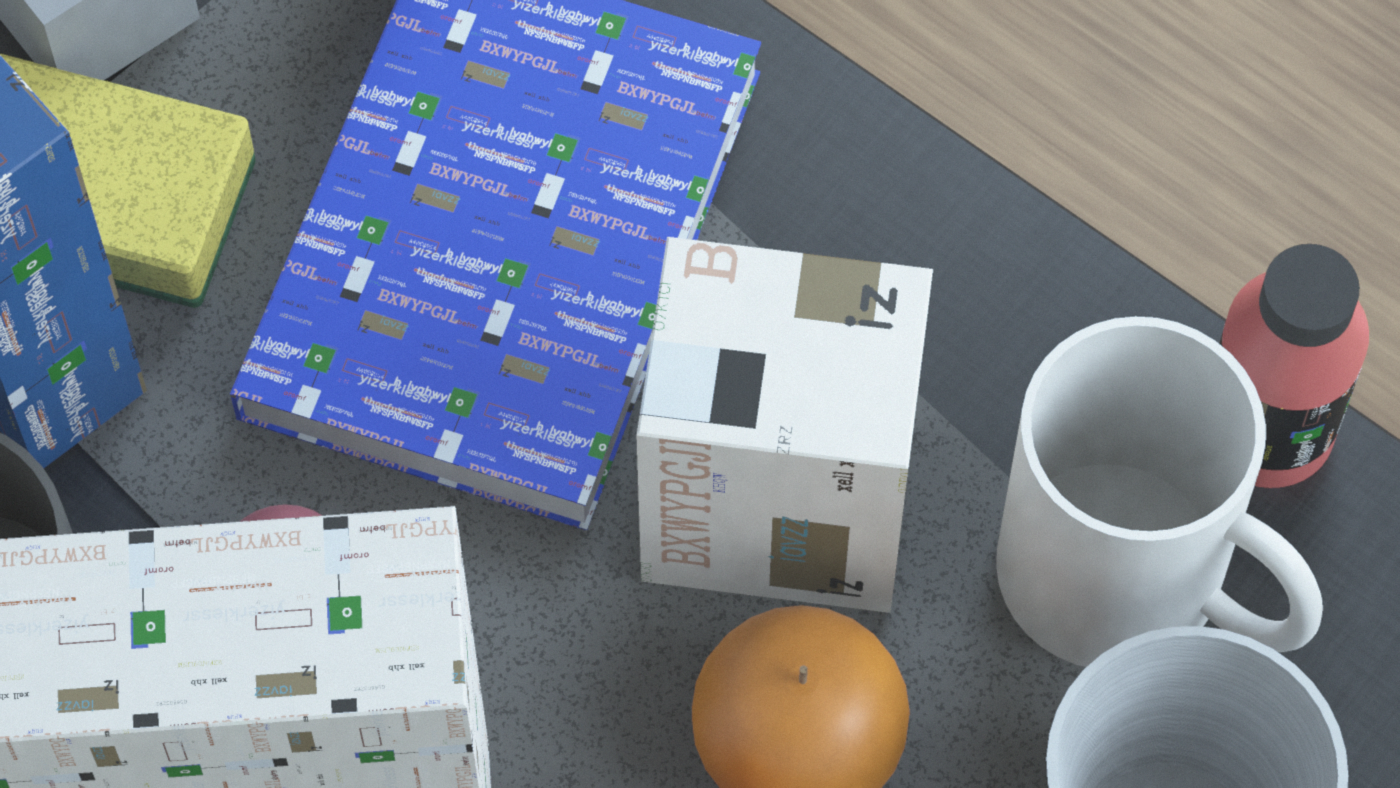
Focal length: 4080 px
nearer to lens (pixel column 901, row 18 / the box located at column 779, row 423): The box located at column 779, row 423
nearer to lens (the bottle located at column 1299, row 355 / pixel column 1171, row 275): The bottle located at column 1299, row 355
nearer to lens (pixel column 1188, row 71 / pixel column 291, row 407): Pixel column 291, row 407
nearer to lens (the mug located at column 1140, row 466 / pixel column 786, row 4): The mug located at column 1140, row 466
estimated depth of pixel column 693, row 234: 1.4 m
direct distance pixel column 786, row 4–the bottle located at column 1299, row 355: 0.9 m
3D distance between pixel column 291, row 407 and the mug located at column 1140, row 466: 0.3 m
